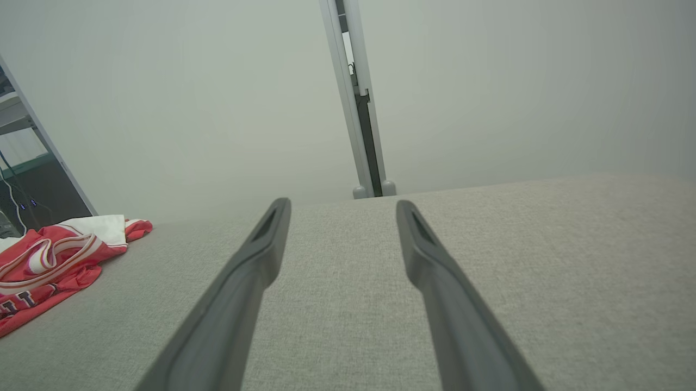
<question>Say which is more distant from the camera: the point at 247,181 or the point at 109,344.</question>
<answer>The point at 247,181, it's more distant.</answer>
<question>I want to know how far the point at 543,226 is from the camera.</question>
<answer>About 0.287 m from the camera.</answer>
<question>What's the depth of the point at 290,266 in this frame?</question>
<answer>About 0.312 m.</answer>
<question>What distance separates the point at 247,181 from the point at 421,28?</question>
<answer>Around 0.626 m, point to point.</answer>
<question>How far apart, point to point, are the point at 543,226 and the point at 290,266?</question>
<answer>0.288 m or so.</answer>
